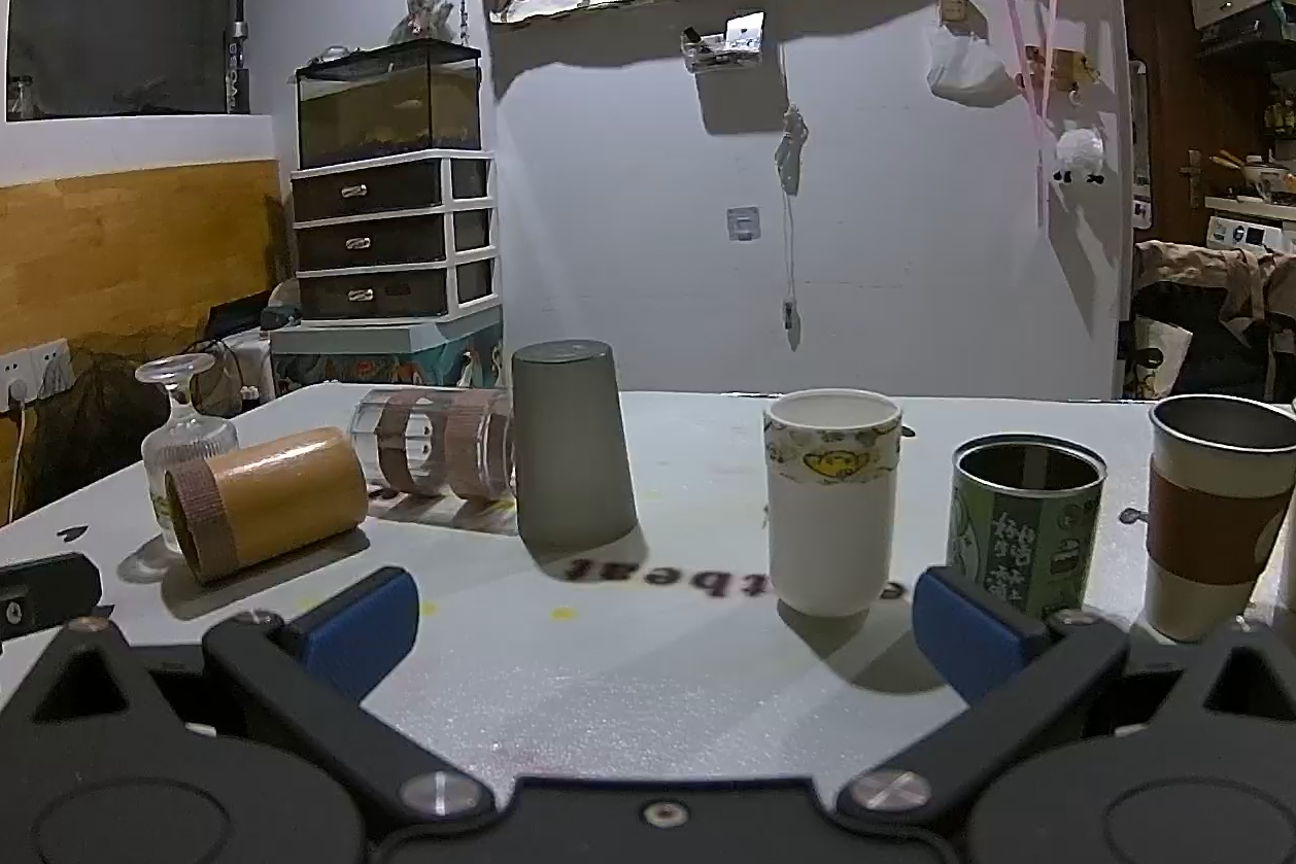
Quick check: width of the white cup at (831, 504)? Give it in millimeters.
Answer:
Best guess: 59 mm.
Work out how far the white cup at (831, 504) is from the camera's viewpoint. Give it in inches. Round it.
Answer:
I'd estimate 13 in.
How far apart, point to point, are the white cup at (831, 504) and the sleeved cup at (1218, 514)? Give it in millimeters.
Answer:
roughly 174 mm
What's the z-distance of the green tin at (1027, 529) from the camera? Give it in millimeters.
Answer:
289 mm from the camera.
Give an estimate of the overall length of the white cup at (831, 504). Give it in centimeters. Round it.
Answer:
I'd put the white cup at (831, 504) at 11 cm.
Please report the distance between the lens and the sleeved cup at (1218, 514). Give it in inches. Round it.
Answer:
The camera is 10 in from the sleeved cup at (1218, 514).
